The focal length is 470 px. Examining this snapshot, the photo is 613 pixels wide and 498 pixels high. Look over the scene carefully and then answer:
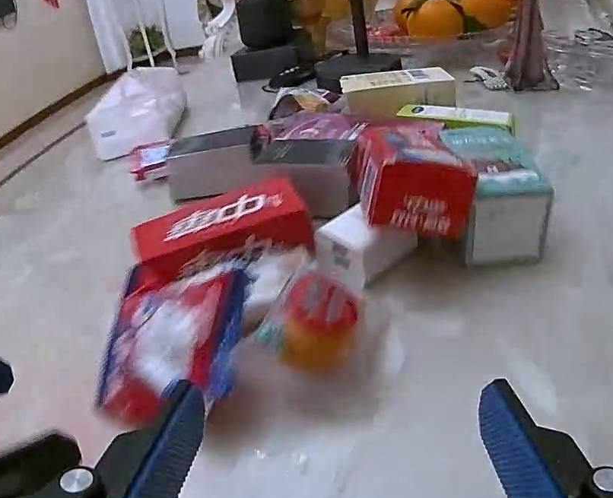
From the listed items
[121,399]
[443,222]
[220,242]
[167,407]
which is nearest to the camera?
[167,407]

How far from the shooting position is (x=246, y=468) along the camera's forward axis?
0.171 metres

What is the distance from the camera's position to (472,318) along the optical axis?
213 millimetres

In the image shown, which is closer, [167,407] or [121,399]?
[167,407]

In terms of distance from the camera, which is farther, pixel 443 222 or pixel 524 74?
pixel 524 74

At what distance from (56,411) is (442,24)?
571 mm

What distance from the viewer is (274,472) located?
168 millimetres

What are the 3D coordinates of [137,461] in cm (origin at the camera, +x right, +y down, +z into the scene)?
(-3.4, 4.1, 8.0)

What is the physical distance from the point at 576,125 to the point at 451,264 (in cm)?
24.3

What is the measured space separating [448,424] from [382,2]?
0.879m

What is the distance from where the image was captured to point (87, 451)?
7.37 inches

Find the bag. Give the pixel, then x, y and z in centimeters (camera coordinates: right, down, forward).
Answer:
(169, 336), at (-5.4, 3.4, 17.7)

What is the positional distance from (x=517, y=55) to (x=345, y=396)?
17.61 inches

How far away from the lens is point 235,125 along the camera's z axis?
49.3cm

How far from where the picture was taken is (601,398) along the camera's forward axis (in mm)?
161

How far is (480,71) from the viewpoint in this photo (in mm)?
500

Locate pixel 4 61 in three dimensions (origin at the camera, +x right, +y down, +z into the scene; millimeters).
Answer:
(-2072, -1272, 2503)

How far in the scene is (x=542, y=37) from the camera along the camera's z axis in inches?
17.43
